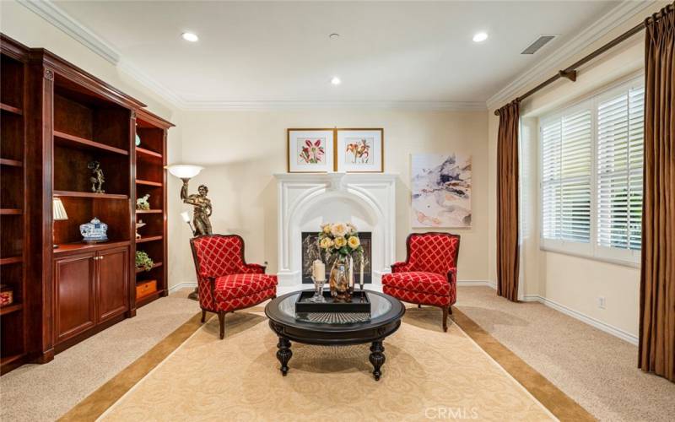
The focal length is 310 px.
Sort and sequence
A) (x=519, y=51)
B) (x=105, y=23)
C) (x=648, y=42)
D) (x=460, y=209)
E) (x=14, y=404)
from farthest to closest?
(x=460, y=209) > (x=519, y=51) > (x=105, y=23) > (x=648, y=42) > (x=14, y=404)

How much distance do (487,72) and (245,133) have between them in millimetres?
3704

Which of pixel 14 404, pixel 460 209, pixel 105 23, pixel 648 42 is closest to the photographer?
pixel 14 404

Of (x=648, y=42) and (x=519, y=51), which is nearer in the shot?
(x=648, y=42)

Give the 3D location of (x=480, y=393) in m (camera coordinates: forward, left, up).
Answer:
(2.15, -1.00, -1.28)

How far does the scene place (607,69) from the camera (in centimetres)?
300

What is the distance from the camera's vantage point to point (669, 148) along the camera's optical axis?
229 cm

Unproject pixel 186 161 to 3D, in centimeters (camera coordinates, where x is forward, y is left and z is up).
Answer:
(511, 251, 82)

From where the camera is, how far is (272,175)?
5.11 metres

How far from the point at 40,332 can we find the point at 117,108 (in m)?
2.47

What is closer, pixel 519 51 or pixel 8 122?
pixel 8 122

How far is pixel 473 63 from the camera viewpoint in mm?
3811

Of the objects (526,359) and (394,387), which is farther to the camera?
(526,359)

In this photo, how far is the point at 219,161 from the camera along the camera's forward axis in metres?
5.11

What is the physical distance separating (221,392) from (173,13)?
10.7ft

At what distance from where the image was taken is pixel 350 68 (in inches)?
154

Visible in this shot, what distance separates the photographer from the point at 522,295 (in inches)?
170

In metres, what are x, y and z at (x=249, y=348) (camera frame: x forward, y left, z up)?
(2.87, 0.82, -1.28)

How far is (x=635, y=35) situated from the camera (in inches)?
107

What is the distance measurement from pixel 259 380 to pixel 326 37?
3.26 meters

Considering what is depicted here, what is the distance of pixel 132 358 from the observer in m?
2.70

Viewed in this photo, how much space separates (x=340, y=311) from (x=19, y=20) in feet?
11.9

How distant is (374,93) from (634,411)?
4.34 meters
